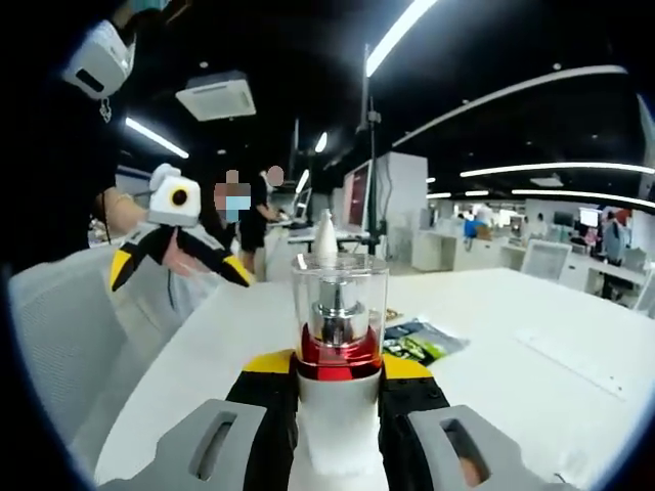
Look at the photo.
Which has the lower depth value, the point at (320, 275) or the point at (498, 129)?
A. the point at (320, 275)
B. the point at (498, 129)
Answer: A. the point at (320, 275)
Which has the lower depth value, the point at (191, 215) or the point at (420, 110)?
A. the point at (191, 215)
B. the point at (420, 110)
Answer: A. the point at (191, 215)
Which has the lower depth value, the point at (308, 260) or the point at (360, 120)?
A. the point at (308, 260)
B. the point at (360, 120)
Answer: A. the point at (308, 260)
Could you work out the distance between the point at (420, 110) and the point at (308, 260)?
A. 386.0 cm
B. 247.5 cm
Answer: A. 386.0 cm
How far is the point at (191, 215) to the point at (360, 120)?
A. 364.0 cm
B. 93.9 cm
C. 47.7 cm
D. 184.9 cm
Answer: C. 47.7 cm
Judging from the image, how far is the point at (320, 275) from the point at (498, 129)?
A. 437.6 cm
B. 177.8 cm
C. 279.0 cm
Answer: A. 437.6 cm
Find the distance between the point at (237, 114) and the camera.
A. 142.2 cm
B. 245.3 cm
C. 730.2 cm
D. 423.2 cm
Answer: B. 245.3 cm
